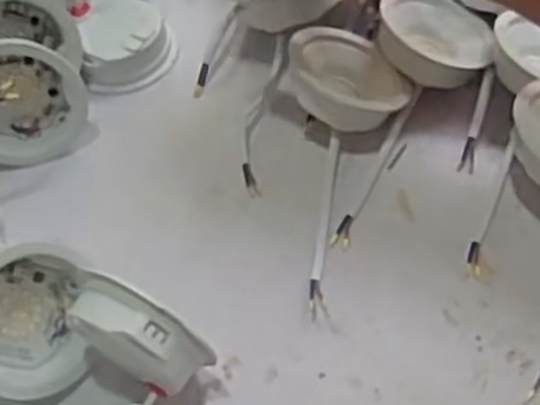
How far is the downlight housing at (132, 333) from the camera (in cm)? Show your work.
Edges: (78, 278), (213, 365)
True size ≈ 7.2 cm
Size in the image = √((213 - 78)² + (365 - 278)²) = 161 px
Focal length ≈ 880 px
Distance = focal length × true size / size in the image = 880 × 7.2 / 161 = 39.4 cm
